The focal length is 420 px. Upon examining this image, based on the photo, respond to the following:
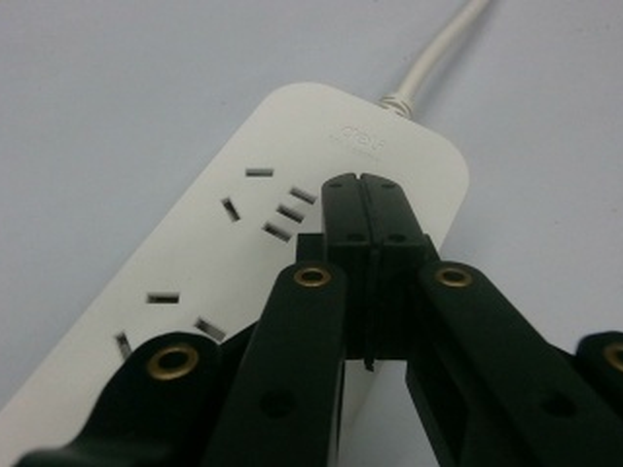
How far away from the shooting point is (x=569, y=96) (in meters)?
0.177

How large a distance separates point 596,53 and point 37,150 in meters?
0.245

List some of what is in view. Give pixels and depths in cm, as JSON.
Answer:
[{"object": "power strip", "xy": [238, 242], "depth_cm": 11.6}]

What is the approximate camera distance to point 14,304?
13.8cm

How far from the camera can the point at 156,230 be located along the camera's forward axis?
4.66 inches

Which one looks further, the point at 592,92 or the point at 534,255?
the point at 592,92

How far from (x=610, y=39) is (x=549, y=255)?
0.126m

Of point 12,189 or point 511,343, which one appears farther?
point 12,189

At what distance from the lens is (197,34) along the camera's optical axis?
20.1 centimetres

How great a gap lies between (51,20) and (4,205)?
0.353ft

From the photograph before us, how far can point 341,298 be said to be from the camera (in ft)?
0.233

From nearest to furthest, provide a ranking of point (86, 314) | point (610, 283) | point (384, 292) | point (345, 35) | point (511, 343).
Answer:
point (511, 343)
point (384, 292)
point (86, 314)
point (610, 283)
point (345, 35)

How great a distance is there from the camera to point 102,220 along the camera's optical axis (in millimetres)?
152

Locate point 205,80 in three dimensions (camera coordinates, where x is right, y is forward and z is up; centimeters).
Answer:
(-4.6, 18.6, 6.7)

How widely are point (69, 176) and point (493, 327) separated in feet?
0.520

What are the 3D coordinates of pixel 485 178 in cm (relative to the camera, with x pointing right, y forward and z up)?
(6.7, 15.9, 2.1)

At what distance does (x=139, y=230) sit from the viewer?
15.0 centimetres

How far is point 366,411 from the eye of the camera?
0.405ft
